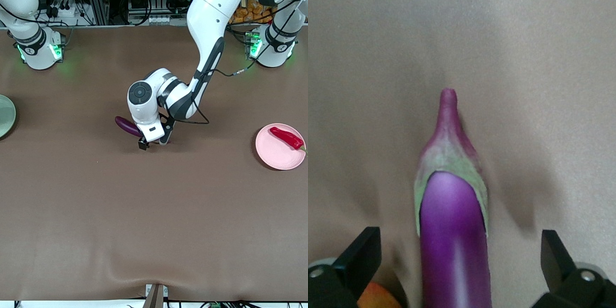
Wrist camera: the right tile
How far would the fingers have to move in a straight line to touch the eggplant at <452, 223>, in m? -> 0.049 m.
